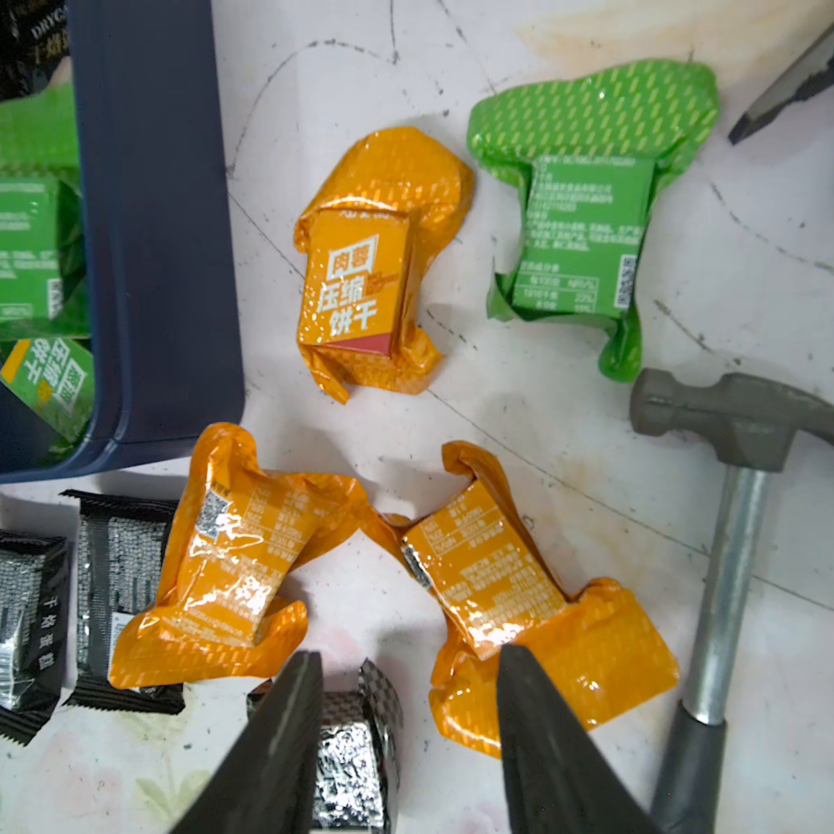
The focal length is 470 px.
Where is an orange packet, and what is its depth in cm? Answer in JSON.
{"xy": [386, 213], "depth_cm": 14.9}
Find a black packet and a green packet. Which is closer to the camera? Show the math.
Black packet: pixel (19, 563), depth ≈ 18.8 cm
Green packet: pixel (589, 143), depth ≈ 13.7 cm
Comparison: 13.7 < 18.8
Closer: green packet
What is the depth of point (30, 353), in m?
0.176
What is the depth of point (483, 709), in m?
0.138
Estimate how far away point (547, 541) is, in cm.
14.9
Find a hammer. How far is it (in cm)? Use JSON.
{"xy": [747, 412], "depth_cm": 12.1}
